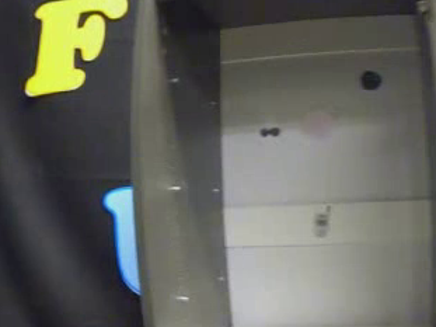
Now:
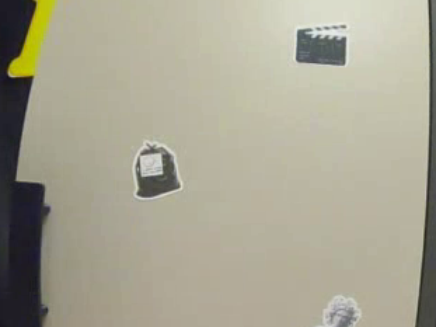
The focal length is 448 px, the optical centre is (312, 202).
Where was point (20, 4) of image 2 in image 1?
[25, 24]
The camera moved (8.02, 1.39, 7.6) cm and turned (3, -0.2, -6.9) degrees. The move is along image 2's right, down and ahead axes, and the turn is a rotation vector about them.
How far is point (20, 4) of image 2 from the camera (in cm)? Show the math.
In image 1: (25, 24)
Lens distortion: too large to triangulate
Depth: about 95.2 cm
